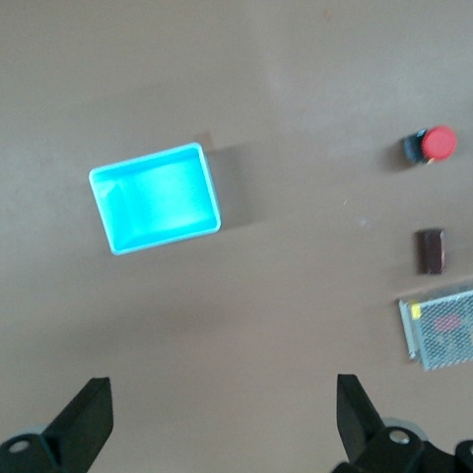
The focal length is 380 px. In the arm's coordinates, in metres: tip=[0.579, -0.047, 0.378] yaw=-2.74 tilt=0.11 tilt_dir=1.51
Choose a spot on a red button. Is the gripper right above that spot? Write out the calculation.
Red button: at (439, 145)
Spot straight below the gripper: (256, 233)
Error right in the image ~ 0.217 m
Error up in the image ~ 0.113 m
Image right, in the arm's axes = (cos(yaw), sin(yaw)) = (cos(-2.74), sin(-2.74)) = (-0.920, -0.391)
Image up, in the arm's axes = (-sin(yaw), cos(yaw)) = (0.391, -0.920)
Move = error right * image right + error up * image up = 0.217 * (-0.920, -0.391) + 0.113 * (0.391, -0.920) = (-0.155, -0.189) m
New position = tip + move = (0.579, -0.047) + (-0.155, -0.189) = (0.424, -0.236) m
Distance to move = sqrt((-0.155)**2 + (-0.189)**2) = 0.244 m
Lined up (within 0.02 m)? 0.244 >= 0.02, so no
